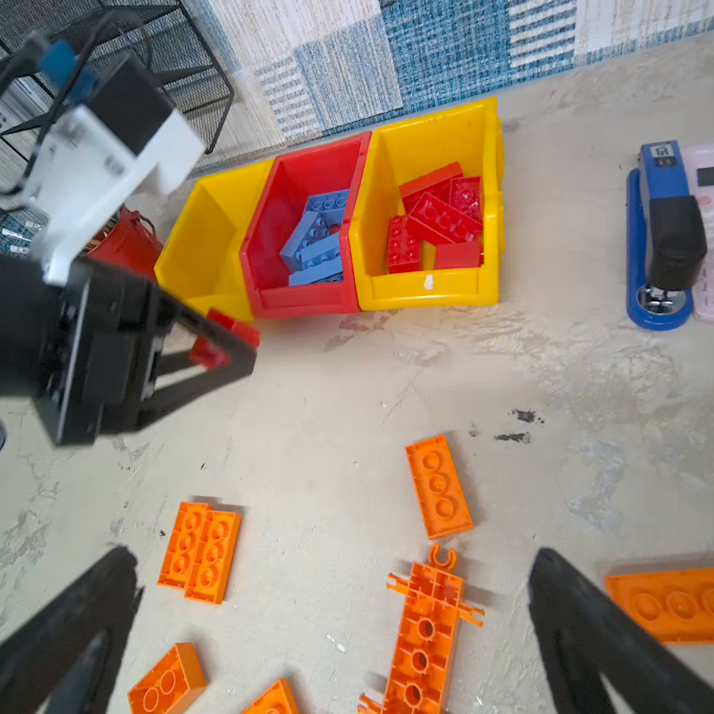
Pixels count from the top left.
(1) Up or down in the image: which way must the plain yellow bin at (201, 247) move to reach the single orange brick at (439, 485)?
Solution: down
(2) Toward which side of the frame must the red bin at (299, 299) be moved to get to the single orange brick at (439, 485)? Say left or right.
Solution: right
(3) If the blue-and-black stapler at (658, 247) had to go to where the red bin at (299, 299) is, what would the move be in the camera's left/right, up/down and forward/back directions?
Solution: 9.6 inches to the left / 0.6 inches down / 5.5 inches forward
(4) Does the wide orange plate at (689, 603) need to move down or up in the image so that it reaches the red bin at (299, 299)?
Solution: up
(5) Is the plain yellow bin at (201, 247) to the right of the blue-and-black stapler or to the left of it, in the image?
Solution: left
(6) Keeping the wide orange plate at (689, 603) where it is, which way must the single orange brick at (439, 485) be moved to reach it, right or left?
Solution: right
(7) The blue-and-black stapler is staying where it is; to get the plain yellow bin at (201, 247) there, must it go farther from the camera or closer to it?
Solution: closer
